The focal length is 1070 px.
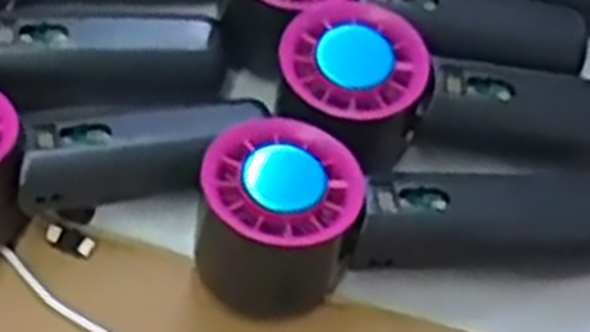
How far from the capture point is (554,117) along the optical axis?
432 millimetres

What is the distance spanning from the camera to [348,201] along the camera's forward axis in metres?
0.379

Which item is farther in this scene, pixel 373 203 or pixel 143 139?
pixel 143 139

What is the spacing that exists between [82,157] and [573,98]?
202 mm

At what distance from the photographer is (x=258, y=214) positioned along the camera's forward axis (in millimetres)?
365

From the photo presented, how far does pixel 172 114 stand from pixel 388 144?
0.091 metres

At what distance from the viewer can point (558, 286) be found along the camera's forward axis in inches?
16.36

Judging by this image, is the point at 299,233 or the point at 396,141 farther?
the point at 396,141

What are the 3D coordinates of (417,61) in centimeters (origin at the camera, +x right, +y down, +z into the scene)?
(4.7, -4.0, 41.5)

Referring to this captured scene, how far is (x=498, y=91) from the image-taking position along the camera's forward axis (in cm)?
42.6

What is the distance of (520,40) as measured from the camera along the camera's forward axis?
1.492 ft

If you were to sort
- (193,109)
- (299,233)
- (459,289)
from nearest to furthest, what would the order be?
(299,233)
(459,289)
(193,109)

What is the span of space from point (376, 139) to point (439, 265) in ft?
0.206

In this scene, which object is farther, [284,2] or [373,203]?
[284,2]

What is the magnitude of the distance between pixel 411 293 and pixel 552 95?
0.328 feet

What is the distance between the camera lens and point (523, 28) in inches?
17.85

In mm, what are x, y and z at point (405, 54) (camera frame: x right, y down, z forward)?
(43, -43, 417)

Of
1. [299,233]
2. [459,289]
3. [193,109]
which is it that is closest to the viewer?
[299,233]

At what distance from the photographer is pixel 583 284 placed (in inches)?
16.44

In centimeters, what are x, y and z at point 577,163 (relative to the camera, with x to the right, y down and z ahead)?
(11.5, -0.1, 44.0)

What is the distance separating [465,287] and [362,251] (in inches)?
1.78

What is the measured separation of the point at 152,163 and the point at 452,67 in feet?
0.416

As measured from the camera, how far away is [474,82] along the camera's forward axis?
0.426 meters
